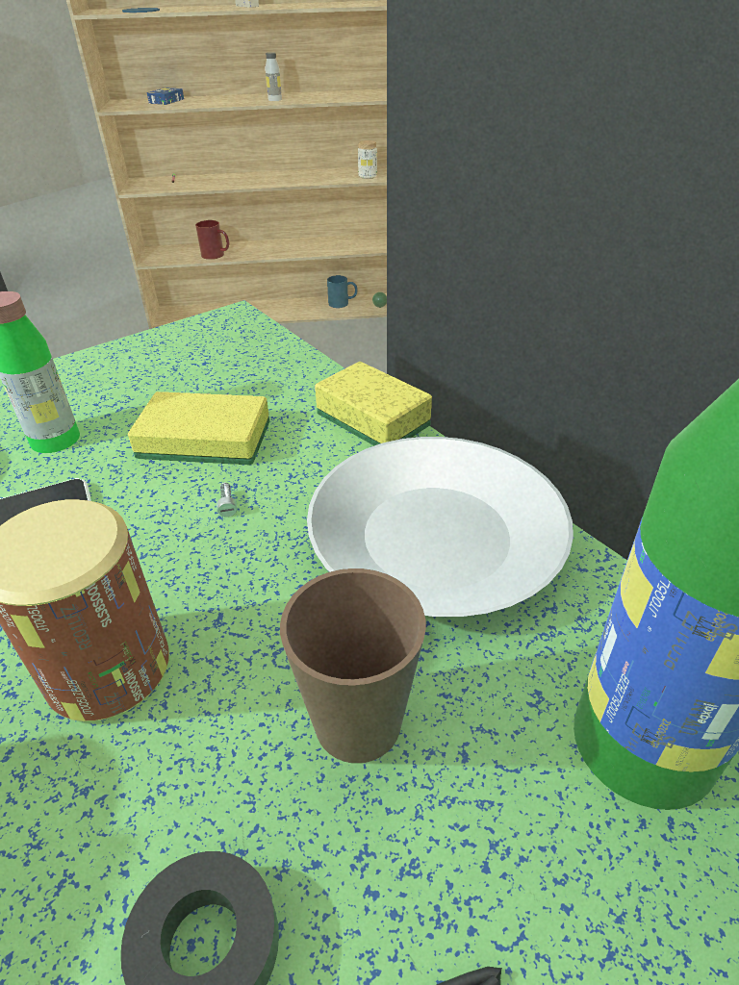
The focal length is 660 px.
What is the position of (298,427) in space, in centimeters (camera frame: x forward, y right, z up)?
(59.9, -6.4, 5.9)

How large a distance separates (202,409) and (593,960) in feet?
1.53

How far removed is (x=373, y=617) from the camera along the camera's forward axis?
1.168 feet

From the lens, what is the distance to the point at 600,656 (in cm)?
32.2

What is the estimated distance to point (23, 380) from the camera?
0.53 m

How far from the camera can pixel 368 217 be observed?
94.43 inches

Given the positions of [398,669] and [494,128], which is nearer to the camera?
[398,669]

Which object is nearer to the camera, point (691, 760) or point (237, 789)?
point (691, 760)

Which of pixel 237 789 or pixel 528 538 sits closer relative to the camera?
pixel 237 789

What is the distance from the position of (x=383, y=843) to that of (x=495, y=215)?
2.125 ft

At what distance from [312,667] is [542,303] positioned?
53.3 centimetres

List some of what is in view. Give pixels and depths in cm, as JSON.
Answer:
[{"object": "plate", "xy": [444, 522], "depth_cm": 49.4}]

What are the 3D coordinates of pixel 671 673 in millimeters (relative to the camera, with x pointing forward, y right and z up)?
(274, 125, -75)

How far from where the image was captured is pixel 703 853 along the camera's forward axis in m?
0.32

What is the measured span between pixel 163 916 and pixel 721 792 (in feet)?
0.92

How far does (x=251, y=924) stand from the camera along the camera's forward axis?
0.28 metres

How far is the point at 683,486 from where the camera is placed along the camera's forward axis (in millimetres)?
237

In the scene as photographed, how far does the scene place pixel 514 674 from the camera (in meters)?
0.40
